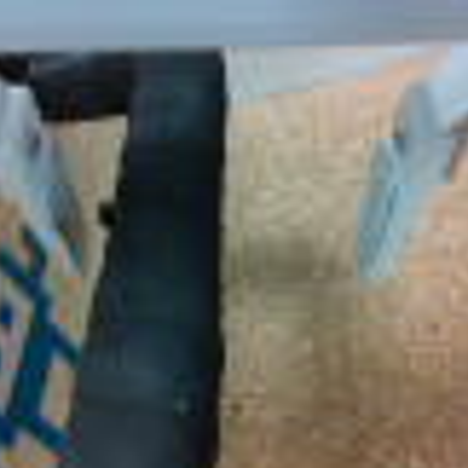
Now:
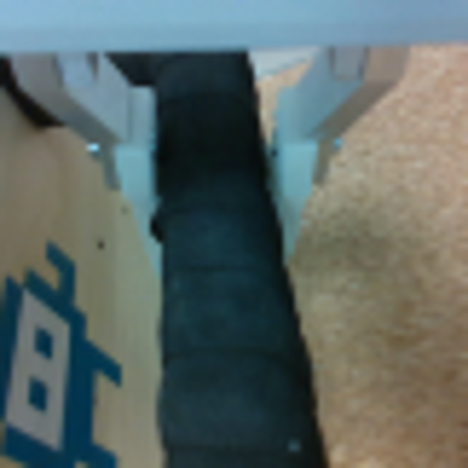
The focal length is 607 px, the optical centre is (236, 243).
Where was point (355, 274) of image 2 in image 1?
out of view
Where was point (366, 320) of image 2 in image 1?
out of view
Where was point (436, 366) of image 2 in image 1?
out of view
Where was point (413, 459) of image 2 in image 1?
out of view
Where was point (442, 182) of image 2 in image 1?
out of view
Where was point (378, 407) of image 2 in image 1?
out of view
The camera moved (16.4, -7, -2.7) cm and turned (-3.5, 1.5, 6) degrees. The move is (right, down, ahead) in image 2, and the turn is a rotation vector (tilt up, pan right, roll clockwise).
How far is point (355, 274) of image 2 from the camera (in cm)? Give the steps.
In image 1: out of view, so can't triangulate
Depth ≈ 32.3 cm
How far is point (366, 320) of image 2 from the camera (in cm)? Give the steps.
In image 1: out of view, so can't triangulate
Depth ≈ 30.6 cm
